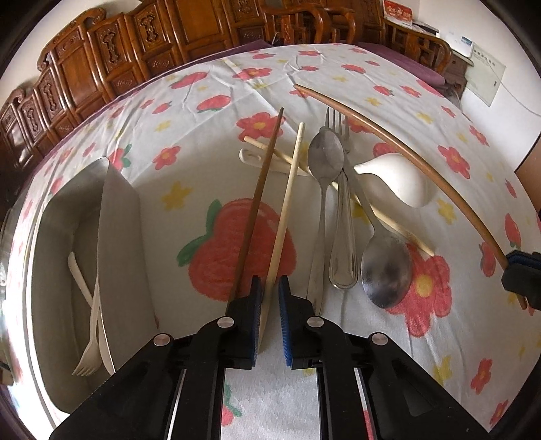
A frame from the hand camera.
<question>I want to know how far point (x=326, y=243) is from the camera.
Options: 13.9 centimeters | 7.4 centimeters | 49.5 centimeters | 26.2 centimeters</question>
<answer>13.9 centimeters</answer>
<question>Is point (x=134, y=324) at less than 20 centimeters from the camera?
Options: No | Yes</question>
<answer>Yes</answer>
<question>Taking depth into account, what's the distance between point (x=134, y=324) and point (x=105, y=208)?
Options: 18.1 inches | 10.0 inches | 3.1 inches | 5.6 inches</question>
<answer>3.1 inches</answer>
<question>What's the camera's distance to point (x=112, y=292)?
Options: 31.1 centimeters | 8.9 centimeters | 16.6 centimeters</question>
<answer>8.9 centimeters</answer>
